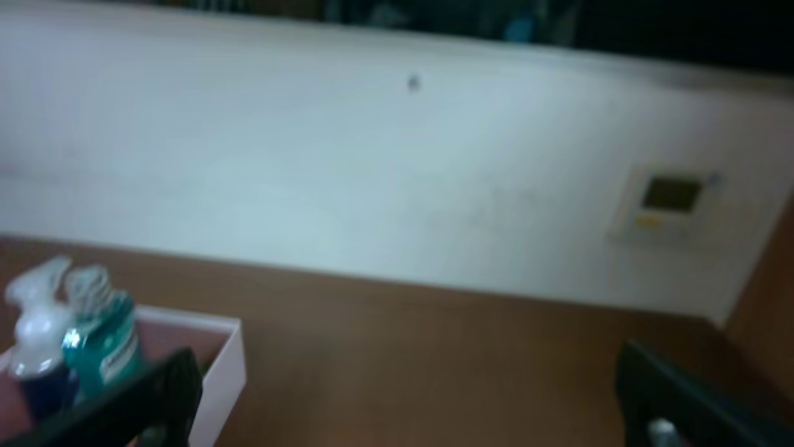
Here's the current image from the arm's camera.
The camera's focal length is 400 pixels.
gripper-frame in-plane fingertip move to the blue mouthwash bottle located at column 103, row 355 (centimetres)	left 27.4, down 19.8
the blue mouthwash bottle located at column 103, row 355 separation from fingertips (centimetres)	40.1
